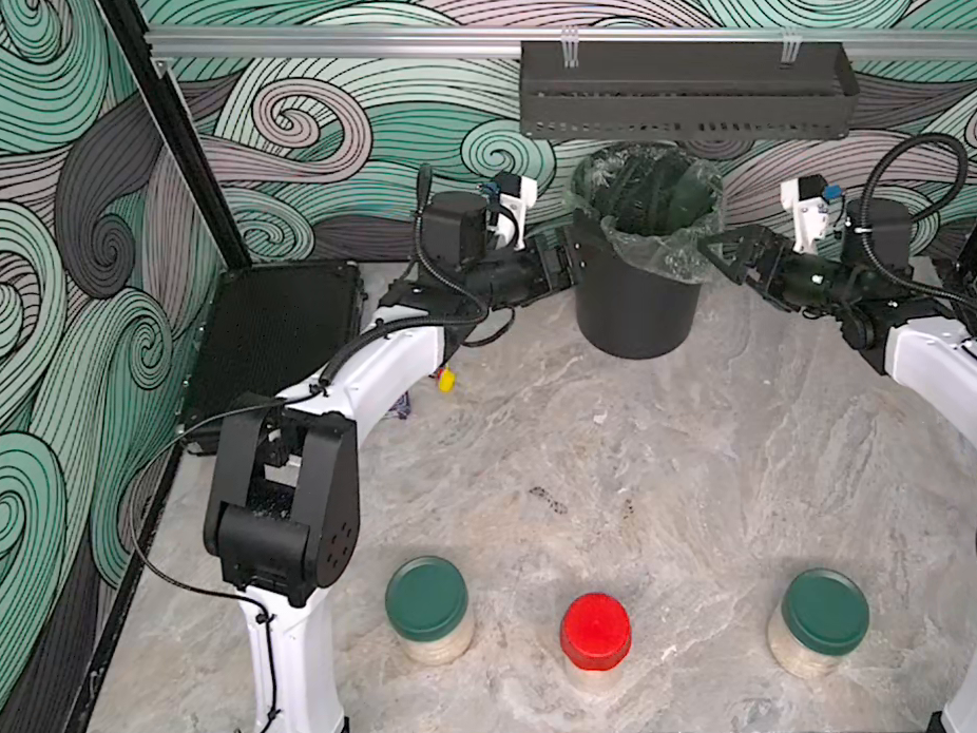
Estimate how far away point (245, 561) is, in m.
0.54
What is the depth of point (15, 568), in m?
0.78
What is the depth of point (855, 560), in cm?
92.3
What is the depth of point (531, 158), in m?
1.13
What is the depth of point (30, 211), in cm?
80.2
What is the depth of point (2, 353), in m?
0.77
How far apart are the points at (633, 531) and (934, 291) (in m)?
0.45
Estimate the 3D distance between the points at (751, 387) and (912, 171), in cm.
41.4
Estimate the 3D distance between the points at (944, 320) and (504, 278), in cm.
42.8
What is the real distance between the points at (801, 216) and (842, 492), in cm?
37.0
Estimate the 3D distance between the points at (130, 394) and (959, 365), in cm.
95.0
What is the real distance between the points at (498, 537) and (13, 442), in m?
0.52
